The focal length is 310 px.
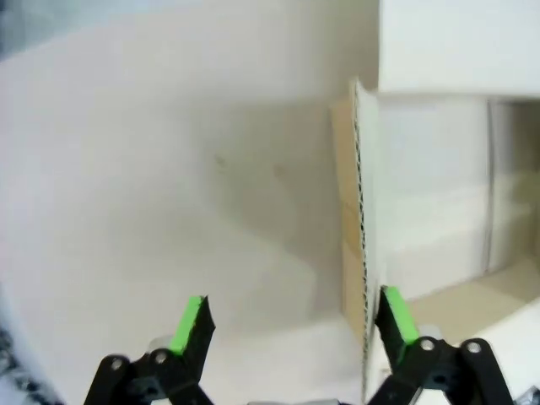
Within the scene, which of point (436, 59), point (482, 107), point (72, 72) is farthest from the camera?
point (482, 107)

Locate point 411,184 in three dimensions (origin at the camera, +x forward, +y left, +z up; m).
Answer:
(0.314, -0.156, 0.025)

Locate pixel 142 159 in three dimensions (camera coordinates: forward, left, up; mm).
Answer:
(277, 124, 46)

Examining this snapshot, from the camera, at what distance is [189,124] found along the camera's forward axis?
27.6 cm

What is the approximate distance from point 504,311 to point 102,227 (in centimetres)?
46.5

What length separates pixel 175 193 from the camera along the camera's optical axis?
289mm

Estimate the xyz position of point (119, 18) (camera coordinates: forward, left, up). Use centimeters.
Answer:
(24.1, 15.2, 19.1)

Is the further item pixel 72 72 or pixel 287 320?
pixel 287 320

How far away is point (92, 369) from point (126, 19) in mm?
422

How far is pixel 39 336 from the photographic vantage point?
0.987 feet

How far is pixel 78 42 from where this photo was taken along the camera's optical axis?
24.1 centimetres

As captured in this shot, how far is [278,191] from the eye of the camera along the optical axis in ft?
0.99

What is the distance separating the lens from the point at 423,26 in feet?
0.52

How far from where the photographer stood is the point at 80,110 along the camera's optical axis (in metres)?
0.26

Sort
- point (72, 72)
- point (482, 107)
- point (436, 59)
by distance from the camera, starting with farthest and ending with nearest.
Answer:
point (482, 107)
point (72, 72)
point (436, 59)

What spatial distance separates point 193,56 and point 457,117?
0.30m

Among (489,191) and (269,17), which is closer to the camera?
(269,17)

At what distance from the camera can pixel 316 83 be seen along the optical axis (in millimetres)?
281

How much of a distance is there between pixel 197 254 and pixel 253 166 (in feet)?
0.35

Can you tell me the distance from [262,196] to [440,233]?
22.2cm

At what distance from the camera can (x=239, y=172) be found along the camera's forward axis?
292mm

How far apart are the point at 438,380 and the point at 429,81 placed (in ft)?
0.61
